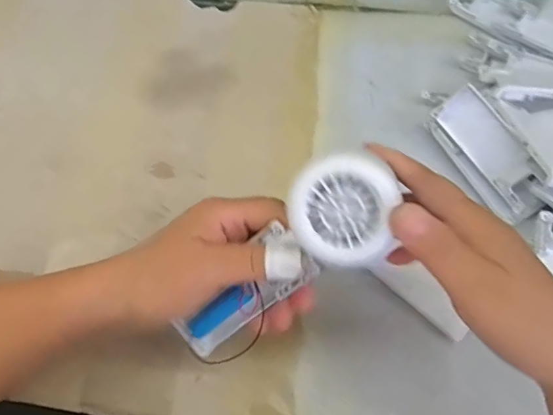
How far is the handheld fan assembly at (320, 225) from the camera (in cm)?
26.8
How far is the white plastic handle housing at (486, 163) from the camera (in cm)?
39.1
